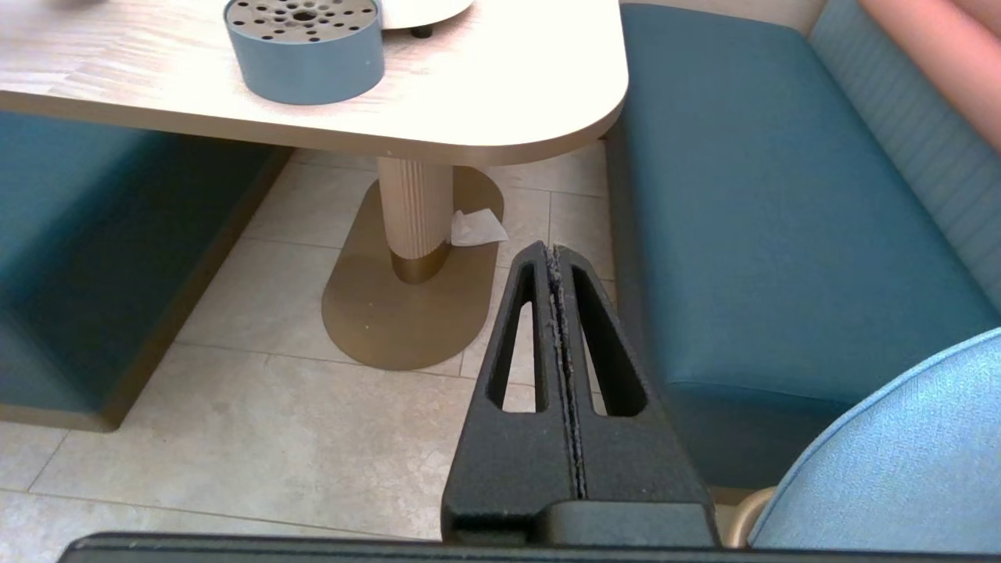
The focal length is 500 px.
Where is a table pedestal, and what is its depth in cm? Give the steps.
Pixel: (408, 286)
Opposite edges: (340, 254), (492, 279)
Size in the image = sqrt((492 - 340)**2 + (279 - 254)**2) = 154 px
Real size ~ 38.0 cm
Depth = focal length * real size / size in the image = 500 * 38.0 / 154 = 123.4 cm
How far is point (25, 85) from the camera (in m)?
0.402
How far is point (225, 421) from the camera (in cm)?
95.1
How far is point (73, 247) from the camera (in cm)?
74.8
